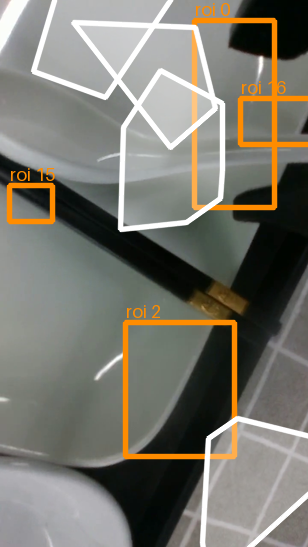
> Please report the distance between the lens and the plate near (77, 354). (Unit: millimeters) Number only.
161
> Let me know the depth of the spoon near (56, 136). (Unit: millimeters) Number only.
148
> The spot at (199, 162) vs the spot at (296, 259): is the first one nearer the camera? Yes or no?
yes
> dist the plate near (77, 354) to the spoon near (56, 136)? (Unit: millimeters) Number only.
87
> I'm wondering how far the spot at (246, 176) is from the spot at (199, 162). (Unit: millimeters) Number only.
26
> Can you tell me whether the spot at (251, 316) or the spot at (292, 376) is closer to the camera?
spot at (251, 316)
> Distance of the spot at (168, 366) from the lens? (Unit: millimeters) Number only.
164
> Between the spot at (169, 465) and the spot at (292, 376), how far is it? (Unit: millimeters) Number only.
83
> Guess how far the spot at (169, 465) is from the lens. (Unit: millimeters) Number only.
188
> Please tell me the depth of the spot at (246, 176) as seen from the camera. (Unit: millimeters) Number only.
180
